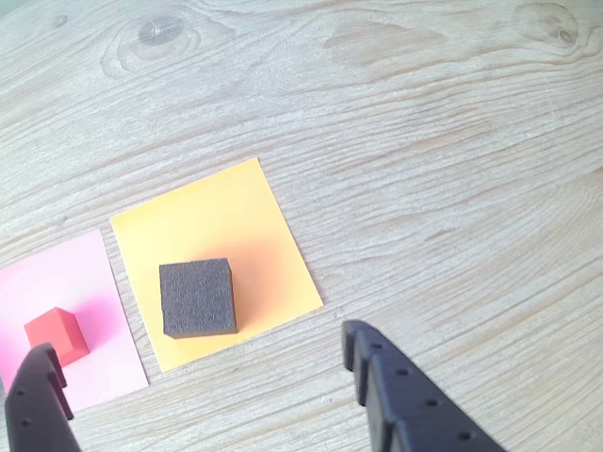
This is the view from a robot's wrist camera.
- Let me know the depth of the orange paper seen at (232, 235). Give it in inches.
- about 14.0 in
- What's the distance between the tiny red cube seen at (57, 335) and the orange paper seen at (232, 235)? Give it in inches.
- about 7.4 in
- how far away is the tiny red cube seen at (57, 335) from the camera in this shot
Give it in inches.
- about 12.2 in
